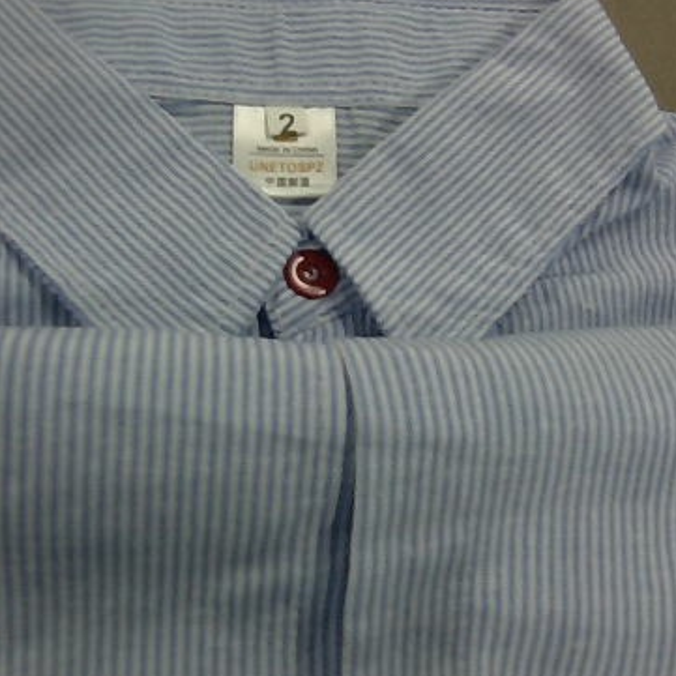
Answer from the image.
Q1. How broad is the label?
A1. Approximately 25mm.

